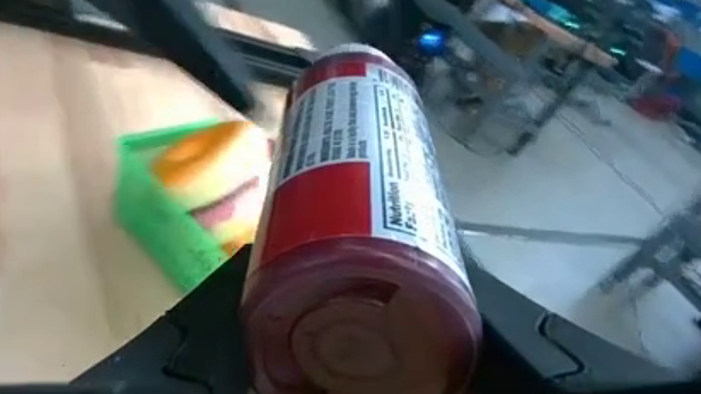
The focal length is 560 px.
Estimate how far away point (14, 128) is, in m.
0.395
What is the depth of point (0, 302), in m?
0.294
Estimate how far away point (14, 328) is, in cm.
28.7
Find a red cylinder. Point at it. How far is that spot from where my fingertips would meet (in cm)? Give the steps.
Where the fingertips would meet: at (351, 272), depth ≈ 10.9 cm
Red cylinder: at (362, 324), depth ≈ 7.4 cm
Ahead = object depth - fingertip depth = 7.4 - 10.9 = -3.5 cm
Right of the fingertips ≈ -0.2 cm
Down from the fingertips ≈ 0.1 cm
Straight-line distance = √(ahead² + right² + down²) = √((-3.5)² + (-0.2)² + 0.1²) = 3.5 cm
